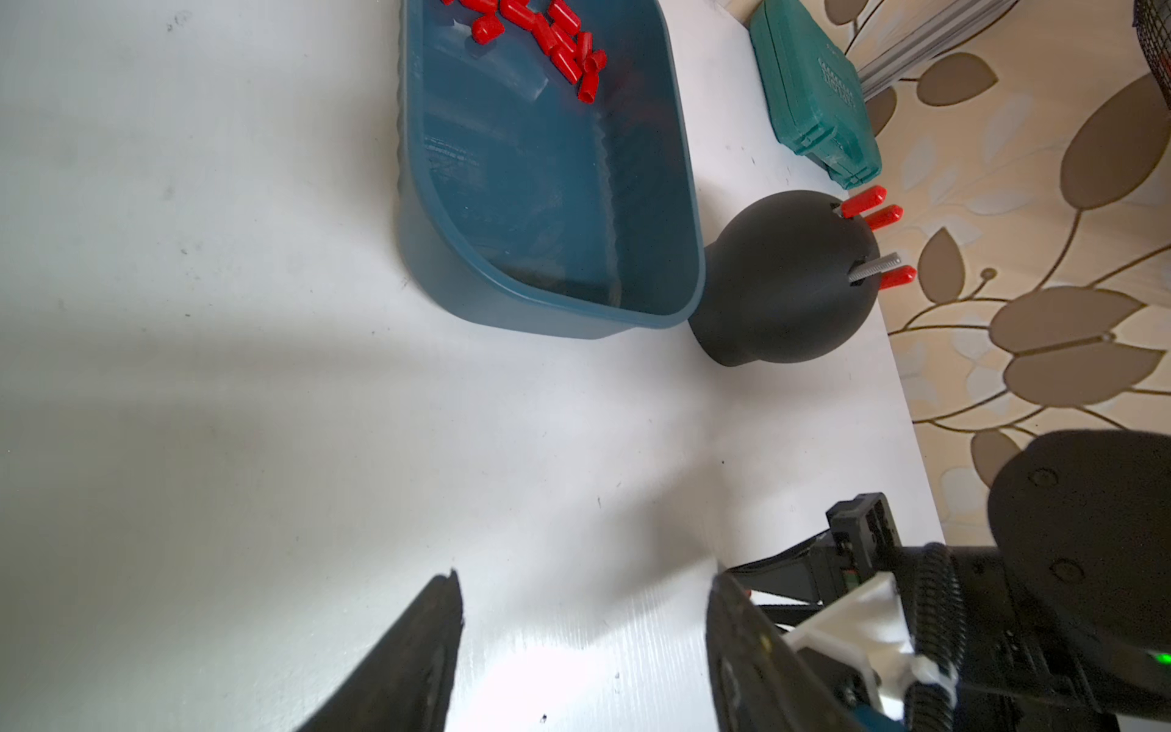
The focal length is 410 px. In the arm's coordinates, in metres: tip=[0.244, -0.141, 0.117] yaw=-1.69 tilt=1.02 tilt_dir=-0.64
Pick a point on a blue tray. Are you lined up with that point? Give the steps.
Blue tray: pixel (551, 240)
Spot straight below the gripper: (429, 566)
Error right in the image ≈ 0.050 m
Error up in the image ≈ 0.172 m
Image right, in the arm's axes = (cos(yaw), sin(yaw)) = (cos(-1.69), sin(-1.69)) = (-0.119, -0.993)
Image up, in the arm's axes = (-sin(yaw), cos(yaw)) = (0.993, -0.119)
Move = error right × image right + error up × image up = 0.050 × (-0.119, -0.993) + 0.172 × (0.993, -0.119) = (0.165, -0.070) m
Goal = tip + move = (0.244, -0.141) + (0.165, -0.070) = (0.409, -0.211) m
Length of the move = √(0.165² + (-0.070)²) = 0.179 m
Lined up (within 0.02 m)? 0.179 ≥ 0.02, so no
